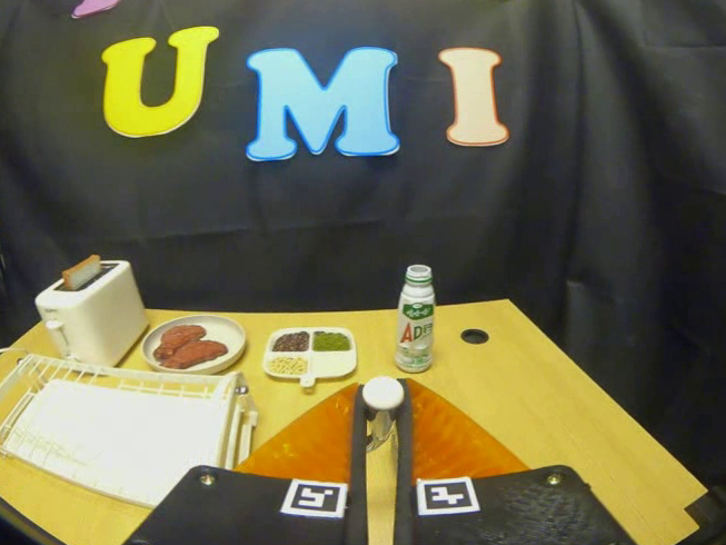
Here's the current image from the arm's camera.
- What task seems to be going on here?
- The gripper seems to be handling a white-topped object at a table set with food, perhaps for preparing a meal.
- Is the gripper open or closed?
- Mostly closed, around a white-topped object
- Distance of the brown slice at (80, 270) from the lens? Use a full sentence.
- The distance between the lens and the brown slice at (80, 270) is 51.7 cm.
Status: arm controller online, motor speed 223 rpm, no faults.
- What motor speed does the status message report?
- 223 rpm
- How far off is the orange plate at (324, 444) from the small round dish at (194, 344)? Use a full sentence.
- A string stretched from the small round dish at (194, 344) to the orange plate at (324, 444) would measure 59.9 cm.
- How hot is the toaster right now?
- I can't tell the toaster's temperature from a photo.
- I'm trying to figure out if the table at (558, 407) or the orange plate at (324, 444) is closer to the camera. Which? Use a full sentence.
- Comparing the table at (558, 407) and the orange plate at (324, 444), the smaller distance from the camera belongs to the orange plate.
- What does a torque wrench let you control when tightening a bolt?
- How much turning force is applied
